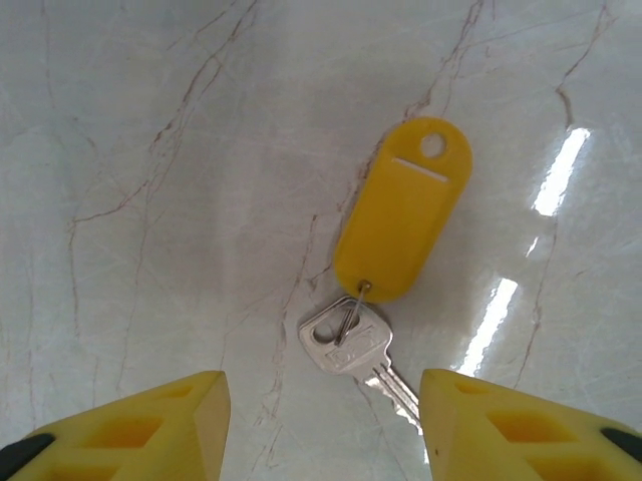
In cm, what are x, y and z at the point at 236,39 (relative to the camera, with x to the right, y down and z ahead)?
(-1.9, -4.8, 9.3)

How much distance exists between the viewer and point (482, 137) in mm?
93

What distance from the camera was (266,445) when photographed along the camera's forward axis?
12.7 cm

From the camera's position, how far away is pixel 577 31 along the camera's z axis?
84mm

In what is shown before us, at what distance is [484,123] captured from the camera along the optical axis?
92mm

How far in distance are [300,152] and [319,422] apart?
3.22 inches

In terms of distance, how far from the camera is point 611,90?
0.283 ft

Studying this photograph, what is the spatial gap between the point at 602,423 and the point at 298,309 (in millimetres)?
71

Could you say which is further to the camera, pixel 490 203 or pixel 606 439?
pixel 490 203

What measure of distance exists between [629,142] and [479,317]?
0.053 m

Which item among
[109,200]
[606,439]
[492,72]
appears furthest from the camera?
[109,200]

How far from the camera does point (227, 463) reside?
13.2 cm

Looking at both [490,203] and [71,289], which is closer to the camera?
[490,203]

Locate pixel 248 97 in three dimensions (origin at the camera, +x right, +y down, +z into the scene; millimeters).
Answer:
(-17, -35, 96)

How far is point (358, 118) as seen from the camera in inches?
3.73

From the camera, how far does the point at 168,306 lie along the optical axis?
4.59 inches

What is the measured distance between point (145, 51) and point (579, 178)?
0.358 feet

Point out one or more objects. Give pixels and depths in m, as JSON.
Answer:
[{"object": "yellow tag", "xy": [403, 225], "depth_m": 0.097}, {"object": "key", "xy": [349, 342], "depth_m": 0.112}]
